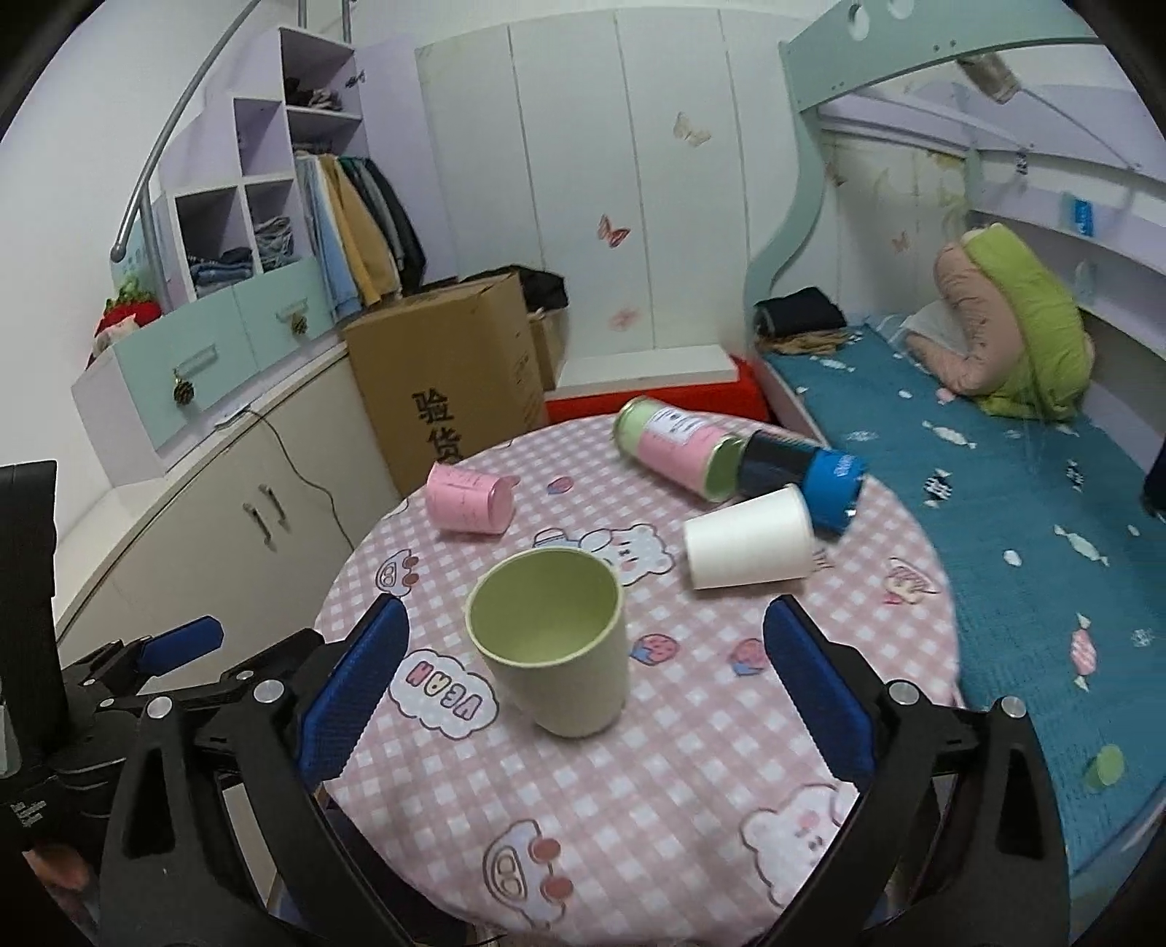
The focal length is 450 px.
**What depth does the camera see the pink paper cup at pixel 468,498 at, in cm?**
roughly 40.2 centimeters

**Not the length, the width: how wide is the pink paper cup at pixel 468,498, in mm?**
roughly 62 millimeters

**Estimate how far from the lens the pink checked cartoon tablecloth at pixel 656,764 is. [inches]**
roughly 8.7 inches

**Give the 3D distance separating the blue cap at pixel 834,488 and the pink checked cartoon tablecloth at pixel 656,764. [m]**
roughly 0.245 meters

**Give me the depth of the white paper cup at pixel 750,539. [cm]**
roughly 29.5 centimeters

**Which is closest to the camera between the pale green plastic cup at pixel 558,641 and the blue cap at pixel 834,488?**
the pale green plastic cup

